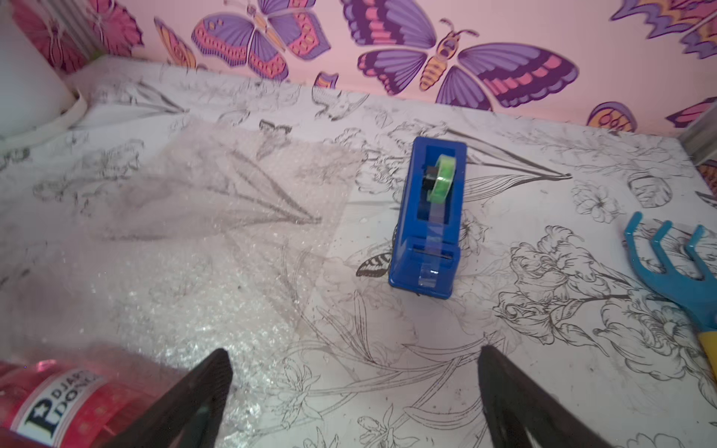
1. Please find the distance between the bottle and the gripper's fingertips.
21.1 centimeters
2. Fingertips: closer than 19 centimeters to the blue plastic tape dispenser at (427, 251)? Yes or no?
yes
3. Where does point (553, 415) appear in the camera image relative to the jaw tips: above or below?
below
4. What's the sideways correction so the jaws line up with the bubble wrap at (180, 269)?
left by 19.1 centimeters
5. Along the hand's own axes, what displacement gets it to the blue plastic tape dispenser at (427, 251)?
right by 5.8 centimeters, down by 2.4 centimeters, forward by 11.0 centimeters
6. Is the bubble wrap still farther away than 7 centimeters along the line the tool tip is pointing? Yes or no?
yes
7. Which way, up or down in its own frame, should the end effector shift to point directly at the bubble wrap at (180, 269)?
down
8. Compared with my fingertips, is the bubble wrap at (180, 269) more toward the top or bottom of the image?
top
